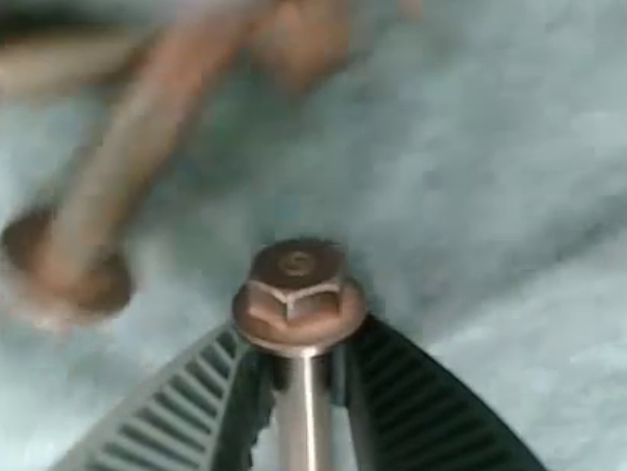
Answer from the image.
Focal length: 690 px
Tell me the distance between the camera and the copper bolt seen at 300,296.
A) 0.11 m B) 0.17 m
A

From the copper bolt seen at 300,296, how far is the spot at 49,384?
A) 0.06 m B) 0.03 m
A

farther from camera: the spot at 234,222 or the spot at 11,448?
A) the spot at 11,448 B) the spot at 234,222
A

From where this photo was taken, how far away is the spot at 49,384?
A) 0.23 m B) 0.39 m C) 0.13 m D) 0.67 m
C

